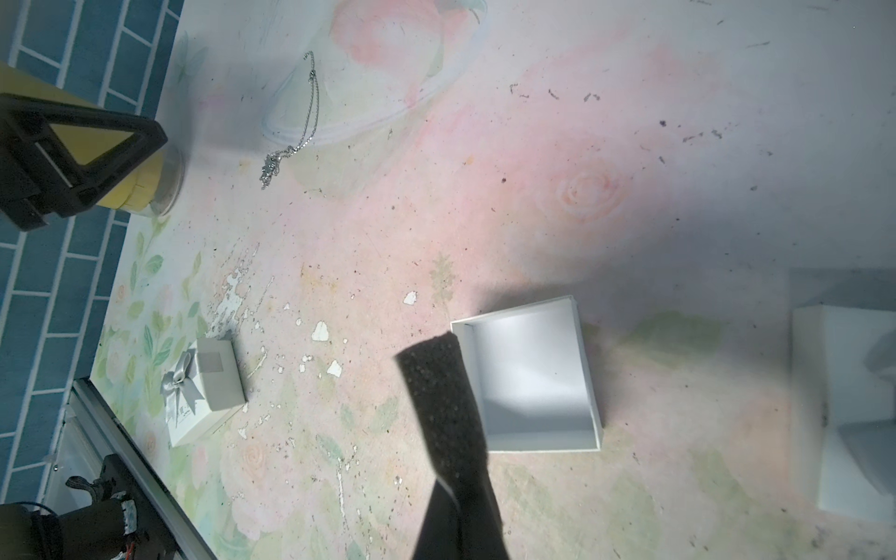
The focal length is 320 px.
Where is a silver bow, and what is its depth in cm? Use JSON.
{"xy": [178, 383], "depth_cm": 31.2}
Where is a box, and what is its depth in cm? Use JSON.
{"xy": [213, 372], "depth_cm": 31.2}
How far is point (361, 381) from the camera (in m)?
0.259
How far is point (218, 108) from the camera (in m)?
0.411
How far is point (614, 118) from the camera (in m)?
0.192
